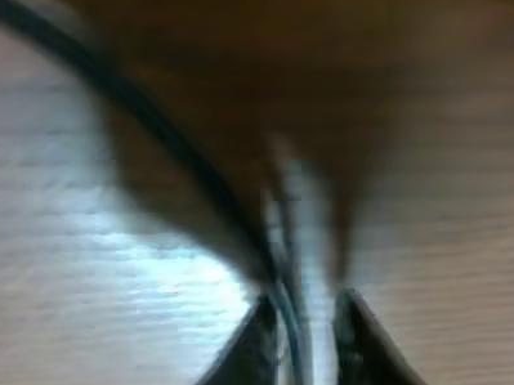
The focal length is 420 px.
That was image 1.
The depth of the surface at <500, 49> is 7.3 centimeters.
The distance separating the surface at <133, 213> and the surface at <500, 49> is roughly 7.9 centimeters.
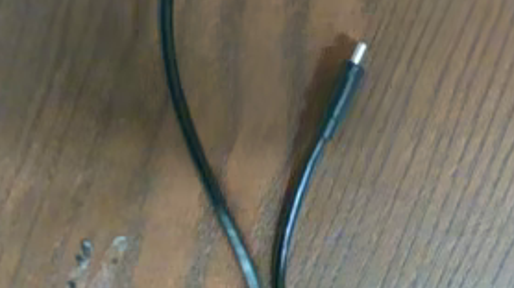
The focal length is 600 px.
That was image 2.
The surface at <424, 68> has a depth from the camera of 19.1 centimeters.
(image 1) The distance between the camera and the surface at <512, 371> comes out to 12.4 centimeters.
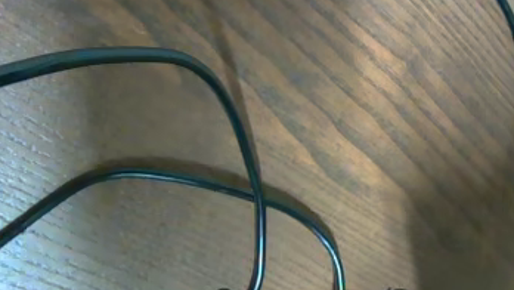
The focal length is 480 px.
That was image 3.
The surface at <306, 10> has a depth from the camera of 21.2 centimeters.
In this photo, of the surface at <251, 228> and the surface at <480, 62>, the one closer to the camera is the surface at <251, 228>.
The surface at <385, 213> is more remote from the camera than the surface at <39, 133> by 6.0 centimeters.
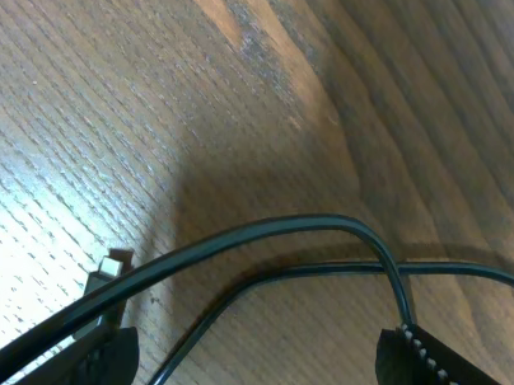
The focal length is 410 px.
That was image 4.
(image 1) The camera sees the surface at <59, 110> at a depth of 7.8 centimeters.
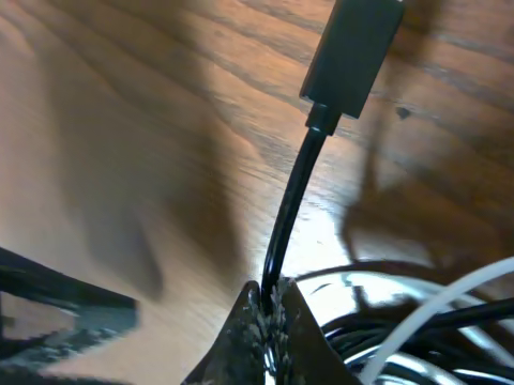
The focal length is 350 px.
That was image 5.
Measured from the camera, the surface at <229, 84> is 13.0 centimeters away.
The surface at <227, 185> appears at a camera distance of 13.8 centimeters.
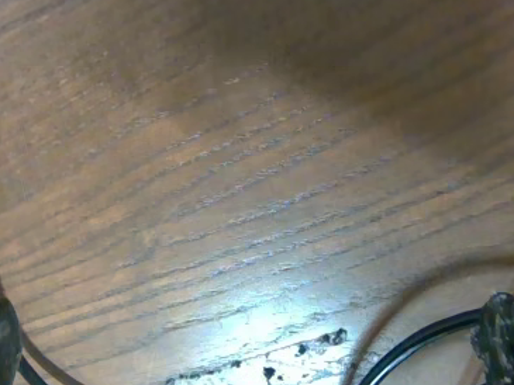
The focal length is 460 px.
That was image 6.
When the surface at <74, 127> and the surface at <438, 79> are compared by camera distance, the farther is the surface at <74, 127>.
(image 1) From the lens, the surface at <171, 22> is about 7.0 centimeters away.
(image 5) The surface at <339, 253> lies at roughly 11.6 centimeters from the camera.
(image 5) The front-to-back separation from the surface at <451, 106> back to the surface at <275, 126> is 3.0 centimeters.
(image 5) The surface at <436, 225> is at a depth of 9.9 centimeters.
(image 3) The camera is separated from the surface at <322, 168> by 22.1 centimeters.
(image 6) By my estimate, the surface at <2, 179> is 17.4 centimeters from the camera.
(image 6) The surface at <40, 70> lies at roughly 16.3 centimeters from the camera.
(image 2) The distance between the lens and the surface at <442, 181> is 18.9 centimeters.
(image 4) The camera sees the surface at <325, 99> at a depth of 13.6 centimeters.
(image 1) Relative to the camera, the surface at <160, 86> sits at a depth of 7.6 centimeters.
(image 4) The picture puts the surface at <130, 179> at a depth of 12.8 centimeters.
